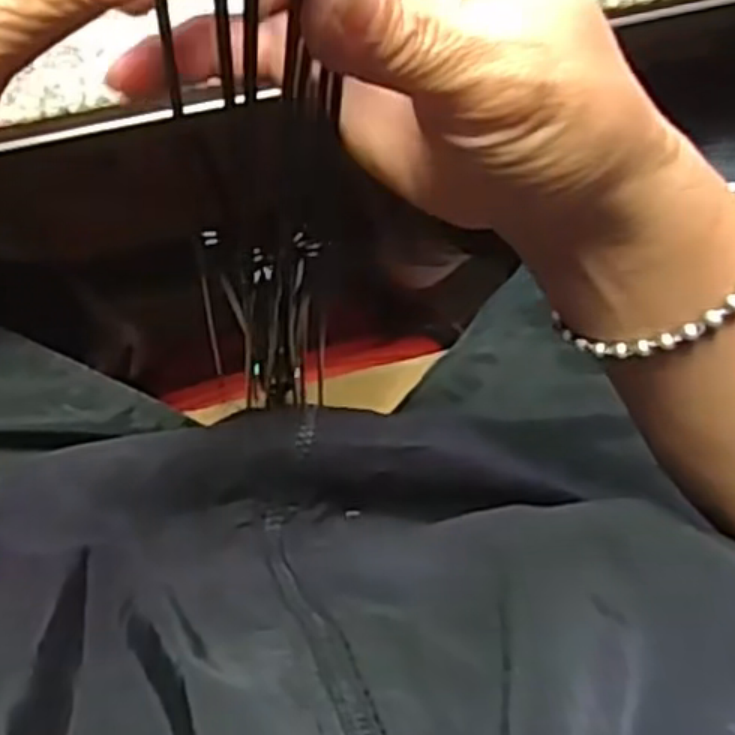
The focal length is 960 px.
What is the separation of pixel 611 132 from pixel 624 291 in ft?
0.20

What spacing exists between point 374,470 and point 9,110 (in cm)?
20.6

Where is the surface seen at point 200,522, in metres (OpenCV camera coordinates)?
(-0.067, 0.058, 0.391)

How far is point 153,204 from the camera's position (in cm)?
83.6

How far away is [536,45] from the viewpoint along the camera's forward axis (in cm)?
17.8

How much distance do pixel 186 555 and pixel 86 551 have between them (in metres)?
0.06

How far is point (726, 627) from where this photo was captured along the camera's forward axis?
0.873ft

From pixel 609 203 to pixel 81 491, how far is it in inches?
9.27

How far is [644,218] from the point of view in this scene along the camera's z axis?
0.23m

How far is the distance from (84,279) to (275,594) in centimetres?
56.5

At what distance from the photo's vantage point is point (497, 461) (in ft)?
1.42

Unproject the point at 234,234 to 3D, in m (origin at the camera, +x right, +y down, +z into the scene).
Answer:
(-0.121, -0.123, 0.848)

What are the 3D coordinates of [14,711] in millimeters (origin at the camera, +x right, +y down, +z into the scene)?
(-91, 84, 257)

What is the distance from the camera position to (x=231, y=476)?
0.39 meters

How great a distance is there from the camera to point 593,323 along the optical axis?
10.79 inches

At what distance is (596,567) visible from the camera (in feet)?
0.97

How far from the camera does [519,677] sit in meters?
0.27
